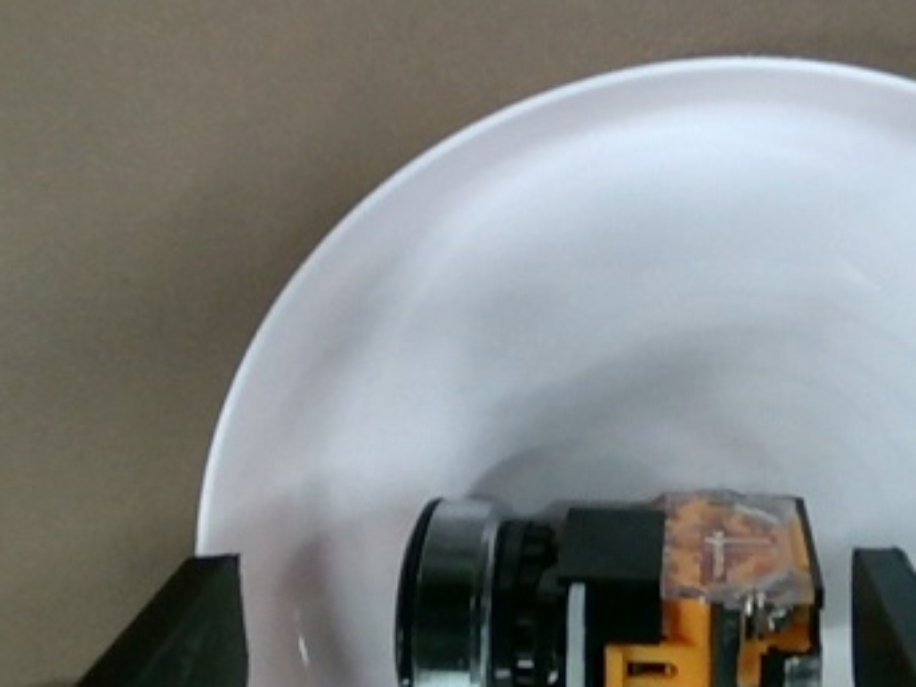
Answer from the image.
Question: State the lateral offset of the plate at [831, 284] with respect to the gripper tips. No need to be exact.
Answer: 5 centimeters right.

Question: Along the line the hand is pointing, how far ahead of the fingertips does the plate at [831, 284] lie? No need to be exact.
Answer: 2 centimeters.

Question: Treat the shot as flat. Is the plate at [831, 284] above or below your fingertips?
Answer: Above.

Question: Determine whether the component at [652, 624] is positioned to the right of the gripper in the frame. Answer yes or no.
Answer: Yes.

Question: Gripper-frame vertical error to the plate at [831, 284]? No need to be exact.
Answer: 4 centimeters up.

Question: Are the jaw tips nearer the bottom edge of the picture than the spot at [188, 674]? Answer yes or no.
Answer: No.

